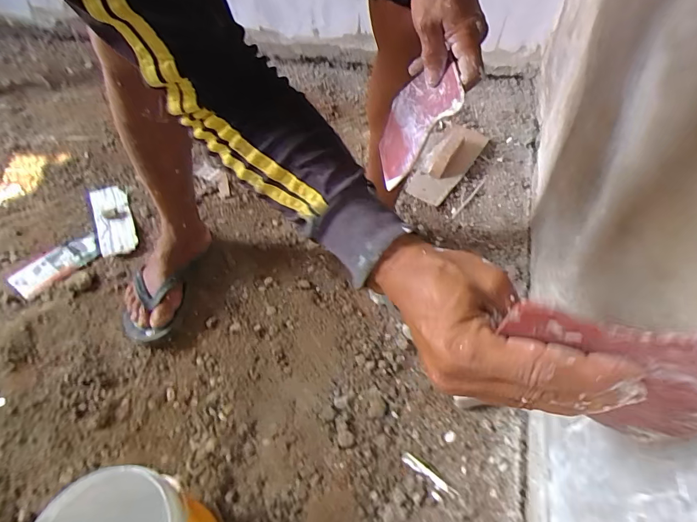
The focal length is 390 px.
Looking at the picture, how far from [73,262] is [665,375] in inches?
37.25

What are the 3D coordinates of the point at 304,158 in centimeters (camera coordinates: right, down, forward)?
(-3.4, -8.1, 31.1)

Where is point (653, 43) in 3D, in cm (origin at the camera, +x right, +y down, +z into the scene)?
(33.2, -23.7, 43.0)

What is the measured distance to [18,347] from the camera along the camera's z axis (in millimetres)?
677

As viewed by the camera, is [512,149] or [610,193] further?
[512,149]

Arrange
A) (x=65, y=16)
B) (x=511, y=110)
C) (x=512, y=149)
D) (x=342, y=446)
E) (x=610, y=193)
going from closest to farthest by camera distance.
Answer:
(x=610, y=193)
(x=342, y=446)
(x=512, y=149)
(x=511, y=110)
(x=65, y=16)

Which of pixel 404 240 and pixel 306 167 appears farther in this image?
pixel 306 167

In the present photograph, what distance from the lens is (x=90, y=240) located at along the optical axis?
85.8 centimetres

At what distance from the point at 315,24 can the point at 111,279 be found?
37.26 inches

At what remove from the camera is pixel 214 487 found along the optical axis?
0.56 metres

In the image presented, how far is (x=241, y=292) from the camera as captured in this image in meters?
0.77

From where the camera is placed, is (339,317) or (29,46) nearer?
(339,317)

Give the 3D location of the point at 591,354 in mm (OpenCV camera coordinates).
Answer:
(123, 47, 199)

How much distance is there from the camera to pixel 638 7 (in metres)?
0.50

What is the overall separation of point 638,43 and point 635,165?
187 mm

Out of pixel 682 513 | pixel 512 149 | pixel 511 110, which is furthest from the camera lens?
pixel 511 110

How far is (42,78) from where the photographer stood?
1.30m

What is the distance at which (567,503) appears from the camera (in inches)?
15.41

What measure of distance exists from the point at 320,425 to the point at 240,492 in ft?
0.46

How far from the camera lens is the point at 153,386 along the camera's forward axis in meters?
0.65

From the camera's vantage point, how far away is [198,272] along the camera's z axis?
2.519 ft

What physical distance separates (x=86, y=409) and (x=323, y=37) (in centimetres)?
116.2

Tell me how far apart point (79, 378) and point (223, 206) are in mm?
448
